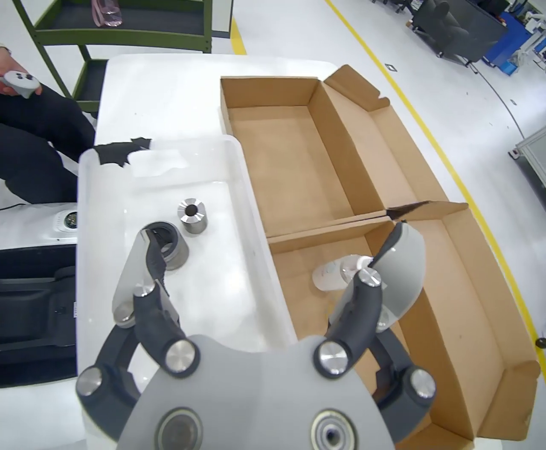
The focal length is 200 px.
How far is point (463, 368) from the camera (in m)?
0.249
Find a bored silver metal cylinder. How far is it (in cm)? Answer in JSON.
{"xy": [193, 216], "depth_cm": 28.0}
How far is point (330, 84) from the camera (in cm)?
42.8
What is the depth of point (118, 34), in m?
0.694
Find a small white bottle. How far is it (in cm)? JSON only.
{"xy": [335, 272], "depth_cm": 25.7}
